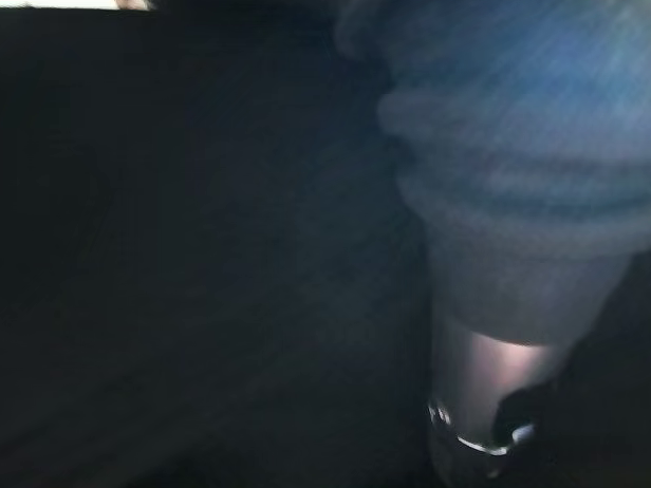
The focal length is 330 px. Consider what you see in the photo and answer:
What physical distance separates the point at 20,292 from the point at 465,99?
84 millimetres

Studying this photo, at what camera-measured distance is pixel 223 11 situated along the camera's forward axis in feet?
0.242

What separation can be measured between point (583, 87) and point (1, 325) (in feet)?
0.341

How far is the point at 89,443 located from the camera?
0.173 feet

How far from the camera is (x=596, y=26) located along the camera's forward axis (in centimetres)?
5.2

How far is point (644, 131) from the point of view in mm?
60

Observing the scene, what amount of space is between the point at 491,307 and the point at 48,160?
89mm

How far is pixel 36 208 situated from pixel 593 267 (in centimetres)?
9.9

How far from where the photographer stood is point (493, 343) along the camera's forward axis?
0.069 metres

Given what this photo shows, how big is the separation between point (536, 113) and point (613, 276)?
0.109 ft

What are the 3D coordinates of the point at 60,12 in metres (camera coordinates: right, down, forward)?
(-0.051, -0.044, 0.066)

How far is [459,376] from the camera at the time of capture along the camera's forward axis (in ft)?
0.243

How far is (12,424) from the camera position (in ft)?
0.164

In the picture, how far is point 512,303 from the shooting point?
6.5 cm

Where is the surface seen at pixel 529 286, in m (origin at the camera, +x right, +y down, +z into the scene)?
(0.040, 0.008, 0.063)

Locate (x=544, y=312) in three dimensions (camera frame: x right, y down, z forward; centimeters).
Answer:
(4.3, 1.3, 6.3)

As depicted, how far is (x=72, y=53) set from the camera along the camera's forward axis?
0.219 feet
